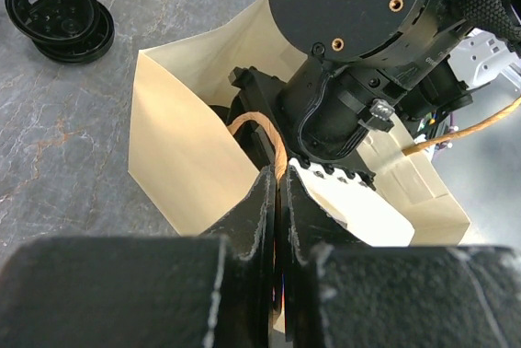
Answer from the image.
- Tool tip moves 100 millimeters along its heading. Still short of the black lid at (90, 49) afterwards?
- yes
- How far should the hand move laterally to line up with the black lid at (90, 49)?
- left: 223 millimeters
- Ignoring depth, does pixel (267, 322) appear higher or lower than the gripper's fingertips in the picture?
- lower
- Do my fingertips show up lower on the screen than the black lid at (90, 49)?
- yes
